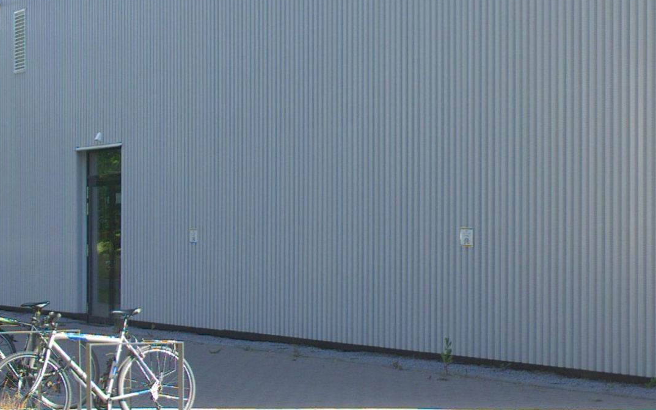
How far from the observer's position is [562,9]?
22.2 m

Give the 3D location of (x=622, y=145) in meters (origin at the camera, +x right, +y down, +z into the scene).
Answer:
(2.97, -0.59, 21.13)

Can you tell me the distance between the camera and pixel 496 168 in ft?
76.9

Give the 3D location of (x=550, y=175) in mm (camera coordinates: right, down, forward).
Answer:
(2383, -319, 22368)

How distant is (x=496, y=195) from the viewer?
2343 cm

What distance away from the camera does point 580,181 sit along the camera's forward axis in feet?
71.6

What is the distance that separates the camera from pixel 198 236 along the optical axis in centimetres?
3185

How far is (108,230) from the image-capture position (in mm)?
36352

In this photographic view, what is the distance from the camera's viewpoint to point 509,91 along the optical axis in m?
23.2

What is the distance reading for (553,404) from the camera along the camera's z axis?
762 inches

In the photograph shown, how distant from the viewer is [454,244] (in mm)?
24354

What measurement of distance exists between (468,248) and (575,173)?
8.23ft

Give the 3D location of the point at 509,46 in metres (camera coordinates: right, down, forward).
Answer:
(2.01, -1.75, 23.21)
